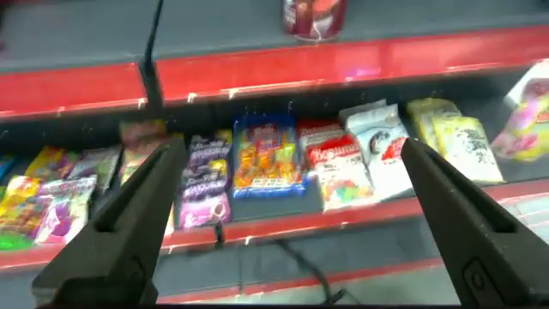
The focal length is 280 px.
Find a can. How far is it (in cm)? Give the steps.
Pixel: (313, 17)
Edges: (283, 20), (343, 20)
Span in the image = 343 - 283 = 60 px
Physical span ≈ 5.9 cm
Depth = focal length × physical span / span in the image = 280 × 5.9 / 60 = 27.5 cm
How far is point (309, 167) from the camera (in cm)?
67.0
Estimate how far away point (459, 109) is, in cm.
79.7
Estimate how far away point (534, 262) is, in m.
0.07
